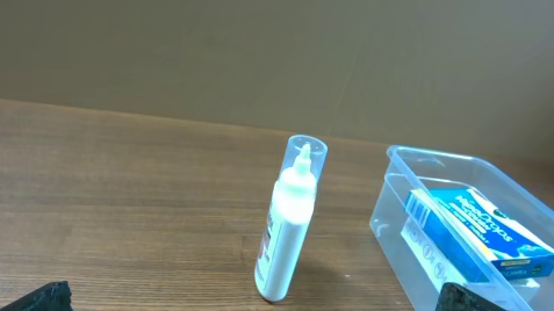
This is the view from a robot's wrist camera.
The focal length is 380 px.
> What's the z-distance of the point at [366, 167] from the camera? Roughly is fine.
Seen from the camera, the point at [366, 167] lies at a depth of 0.59 meters.
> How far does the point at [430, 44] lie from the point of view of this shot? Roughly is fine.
The point at [430, 44] is at a depth of 0.61 meters.
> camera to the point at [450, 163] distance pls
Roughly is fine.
The distance between the camera and the point at [450, 163] comes out to 0.42 meters.
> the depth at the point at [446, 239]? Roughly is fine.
From where the picture was taken, the point at [446, 239] is about 0.30 meters away.
